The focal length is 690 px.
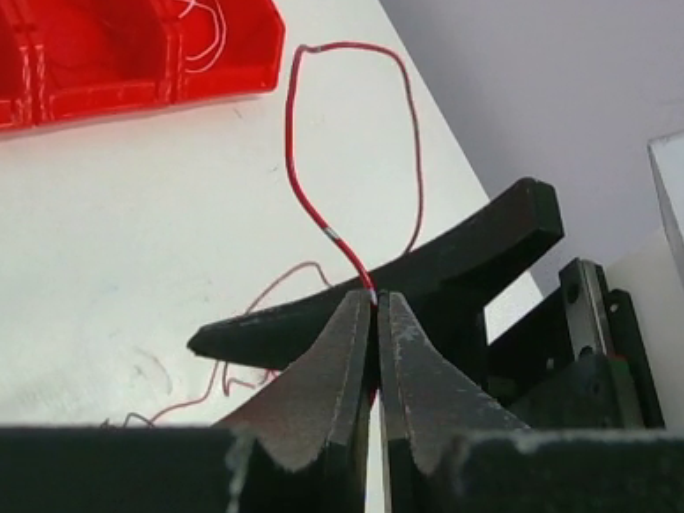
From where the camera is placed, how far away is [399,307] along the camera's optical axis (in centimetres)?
13.0

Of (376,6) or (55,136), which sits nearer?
(55,136)

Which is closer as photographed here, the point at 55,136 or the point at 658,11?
the point at 55,136

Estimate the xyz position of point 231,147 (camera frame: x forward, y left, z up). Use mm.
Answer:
(684, 108, 108)

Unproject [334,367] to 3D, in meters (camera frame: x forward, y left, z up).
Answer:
(0.099, 0.001, -0.016)

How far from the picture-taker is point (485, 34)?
0.853m

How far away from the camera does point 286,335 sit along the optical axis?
226mm

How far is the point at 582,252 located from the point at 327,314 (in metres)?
0.736

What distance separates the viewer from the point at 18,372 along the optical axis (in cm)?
51.7

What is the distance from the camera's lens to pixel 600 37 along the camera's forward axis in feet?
2.493

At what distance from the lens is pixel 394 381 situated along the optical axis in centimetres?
9.3

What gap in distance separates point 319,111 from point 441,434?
2.335 feet

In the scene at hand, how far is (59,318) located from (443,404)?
514mm

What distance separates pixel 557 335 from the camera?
0.220m

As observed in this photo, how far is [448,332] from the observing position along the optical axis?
22.5 centimetres

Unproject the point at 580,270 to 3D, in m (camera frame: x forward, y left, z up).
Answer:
(0.208, -0.073, -0.004)

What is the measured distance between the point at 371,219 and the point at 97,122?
295 mm

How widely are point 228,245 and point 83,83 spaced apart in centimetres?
18.9

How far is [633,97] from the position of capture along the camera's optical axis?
0.760m

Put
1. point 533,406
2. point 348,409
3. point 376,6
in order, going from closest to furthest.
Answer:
point 348,409
point 533,406
point 376,6

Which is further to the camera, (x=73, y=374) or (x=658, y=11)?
(x=658, y=11)

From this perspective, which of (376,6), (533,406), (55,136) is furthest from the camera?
(376,6)

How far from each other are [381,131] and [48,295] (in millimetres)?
419
